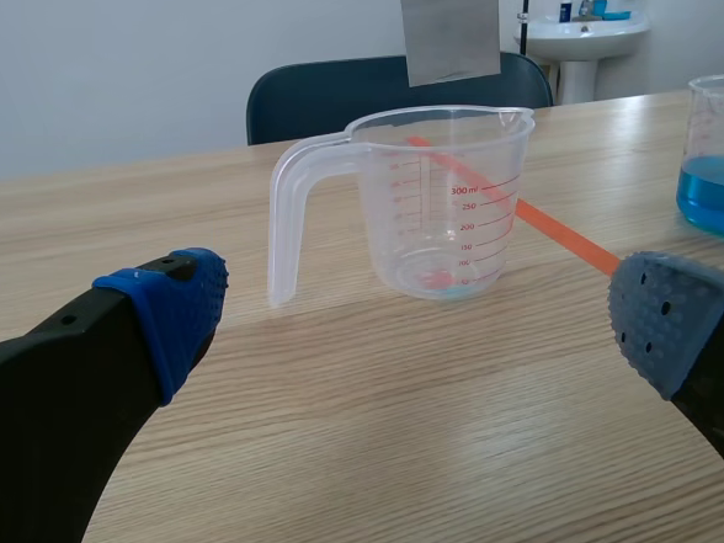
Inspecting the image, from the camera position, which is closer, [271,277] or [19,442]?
[19,442]

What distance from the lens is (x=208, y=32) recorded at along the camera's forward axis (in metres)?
1.017

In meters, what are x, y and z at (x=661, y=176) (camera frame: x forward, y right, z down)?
(0.406, 0.256, -0.081)

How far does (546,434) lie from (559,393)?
0.024 m

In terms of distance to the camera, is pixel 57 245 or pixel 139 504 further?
pixel 57 245

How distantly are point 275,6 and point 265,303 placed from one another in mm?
1040

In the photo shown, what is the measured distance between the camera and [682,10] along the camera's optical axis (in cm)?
205.3

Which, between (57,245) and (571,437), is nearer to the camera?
(571,437)

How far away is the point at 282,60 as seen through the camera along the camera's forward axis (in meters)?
1.153

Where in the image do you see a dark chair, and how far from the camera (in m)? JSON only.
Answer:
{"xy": [381, 91], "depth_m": 0.707}

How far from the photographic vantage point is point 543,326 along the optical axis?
9.31 inches

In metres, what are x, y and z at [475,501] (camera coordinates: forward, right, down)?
(0.157, 0.037, 0.076)

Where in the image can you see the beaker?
[436, 201]

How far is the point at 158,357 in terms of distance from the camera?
91 mm

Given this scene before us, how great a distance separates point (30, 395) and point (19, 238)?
0.401m

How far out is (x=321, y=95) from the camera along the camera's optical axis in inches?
26.93

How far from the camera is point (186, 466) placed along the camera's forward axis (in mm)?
179

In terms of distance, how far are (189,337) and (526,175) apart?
15.43 inches

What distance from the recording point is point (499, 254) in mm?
255
